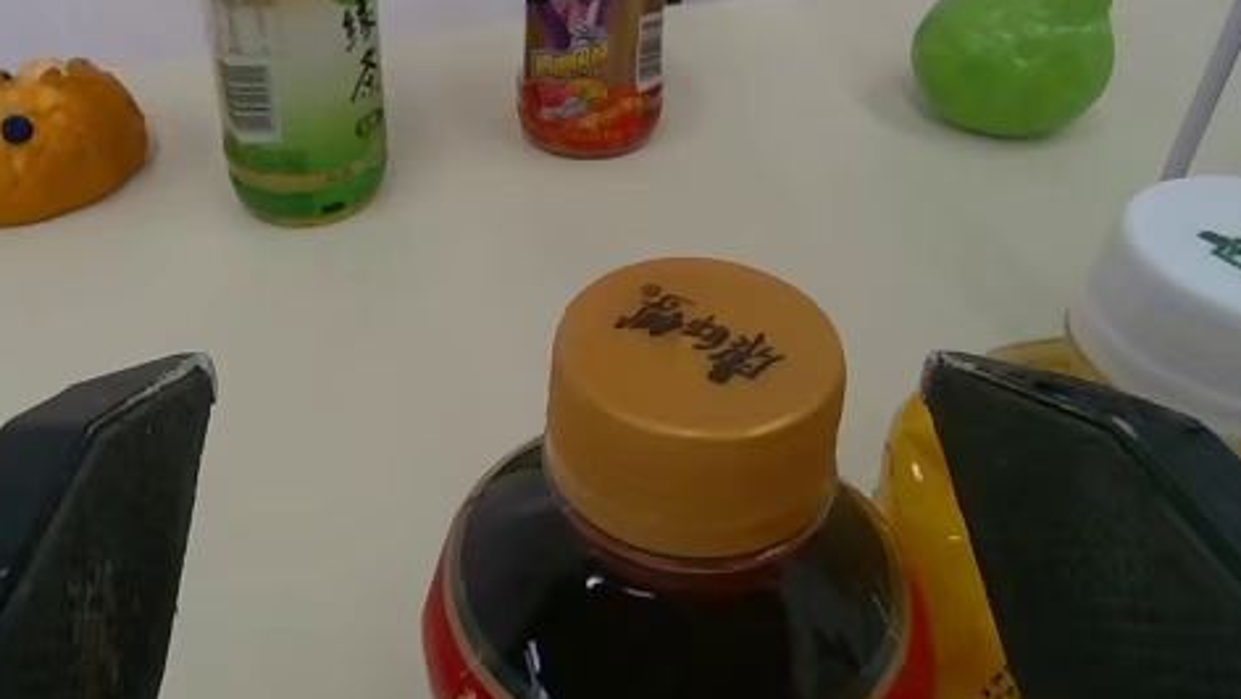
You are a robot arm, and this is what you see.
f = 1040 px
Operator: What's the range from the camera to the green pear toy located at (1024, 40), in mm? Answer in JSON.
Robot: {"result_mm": 413}
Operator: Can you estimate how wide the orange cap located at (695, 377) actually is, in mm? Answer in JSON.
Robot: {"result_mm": 28}
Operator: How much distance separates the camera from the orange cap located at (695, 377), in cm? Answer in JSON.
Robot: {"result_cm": 10.0}
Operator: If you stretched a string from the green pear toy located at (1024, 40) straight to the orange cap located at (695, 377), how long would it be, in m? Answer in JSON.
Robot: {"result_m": 0.385}
